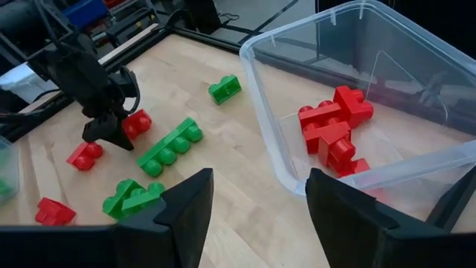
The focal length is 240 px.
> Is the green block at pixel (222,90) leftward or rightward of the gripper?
Left.
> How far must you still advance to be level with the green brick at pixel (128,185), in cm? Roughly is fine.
24 centimetres.
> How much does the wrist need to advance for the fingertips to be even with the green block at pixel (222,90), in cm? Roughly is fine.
40 centimetres.
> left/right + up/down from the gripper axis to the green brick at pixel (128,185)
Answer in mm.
Left 191 millimetres; down 158 millimetres.
